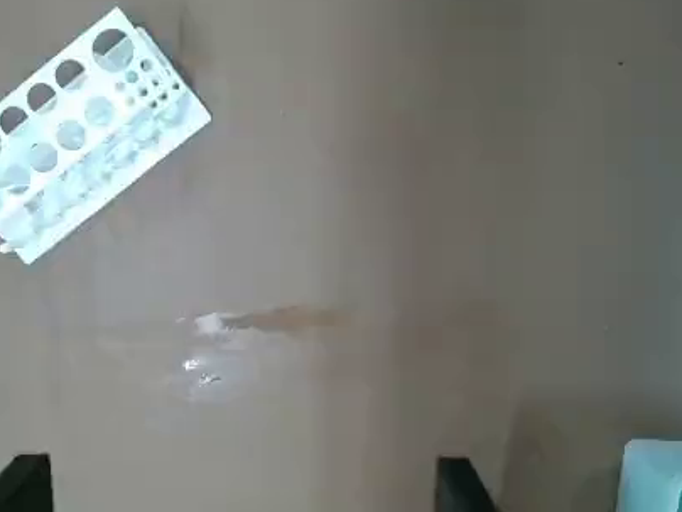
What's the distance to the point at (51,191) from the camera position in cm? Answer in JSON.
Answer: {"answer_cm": 56.4}
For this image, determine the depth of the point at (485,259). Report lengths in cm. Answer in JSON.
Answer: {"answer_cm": 62.3}
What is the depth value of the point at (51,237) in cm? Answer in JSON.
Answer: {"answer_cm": 57.7}
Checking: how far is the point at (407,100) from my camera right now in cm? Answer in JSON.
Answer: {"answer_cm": 58.8}
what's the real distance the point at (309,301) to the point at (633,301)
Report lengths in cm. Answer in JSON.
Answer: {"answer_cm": 30.7}
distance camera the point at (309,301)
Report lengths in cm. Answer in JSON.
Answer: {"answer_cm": 61.6}
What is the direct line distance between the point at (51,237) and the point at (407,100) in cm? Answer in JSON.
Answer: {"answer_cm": 34.5}
